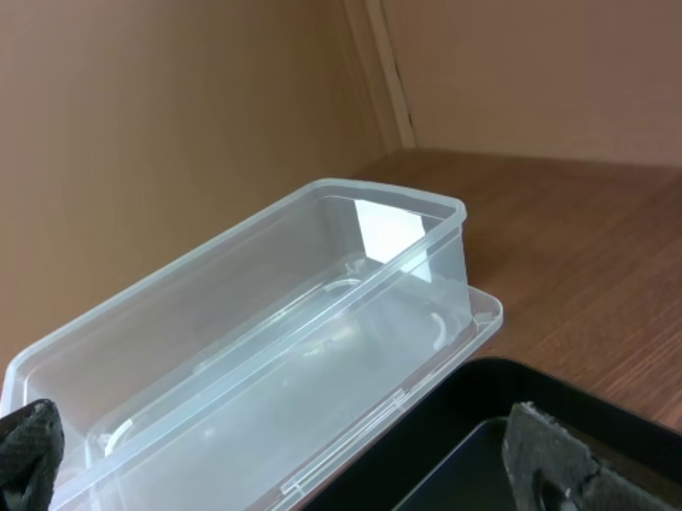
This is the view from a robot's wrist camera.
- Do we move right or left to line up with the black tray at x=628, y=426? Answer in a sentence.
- With respect to the fingers, the black tray at x=628, y=426 is located on the right.
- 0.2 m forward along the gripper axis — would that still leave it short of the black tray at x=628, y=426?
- no
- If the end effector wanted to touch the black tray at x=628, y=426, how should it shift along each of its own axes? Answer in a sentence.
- It's 0.168 m to the right, 0.097 m down and 0.097 m forward in the gripper's frame.
